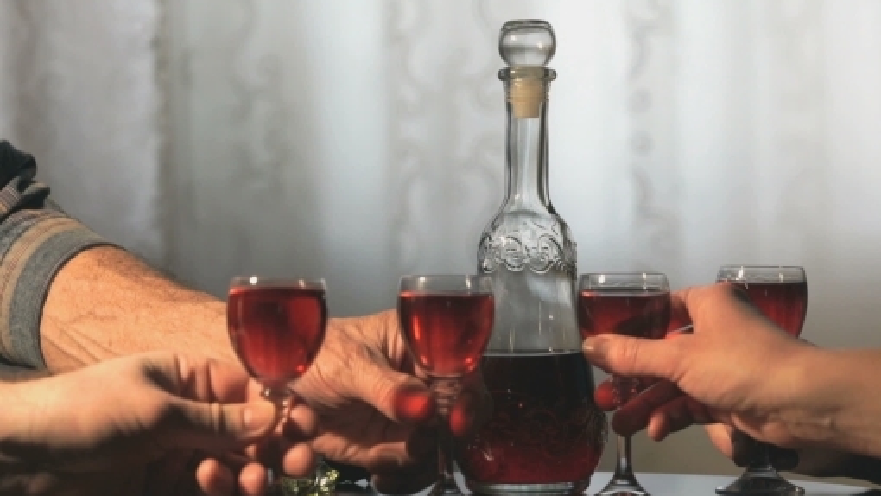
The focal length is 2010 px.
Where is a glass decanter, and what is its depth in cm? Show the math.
Pixel: (531, 308)
Edge pixels: (524, 21), (538, 495)
Apparent size = √((538 − 524)² + (495 − 21)²) = 474 px
Physical size ≈ 28.7 cm
Distance from the camera = focal length × physical size ÷ apparent size = 2010 × 28.7 ÷ 474 = 121.7 cm
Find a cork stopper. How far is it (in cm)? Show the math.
Pixel: (527, 64)
Edge pixels: (526, 116), (527, 21)
Apparent size = √((527 − 526)² + (116 − 21)²) = 95 px
Physical size ≈ 5.9 cm
Distance from the camera = focal length × physical size ÷ apparent size = 2010 × 5.9 ÷ 95 = 124.8 cm
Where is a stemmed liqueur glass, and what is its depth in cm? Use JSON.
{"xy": [275, 365], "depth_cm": 109.4}
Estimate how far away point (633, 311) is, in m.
1.17
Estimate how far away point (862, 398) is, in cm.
113.0
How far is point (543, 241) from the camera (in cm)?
124.1
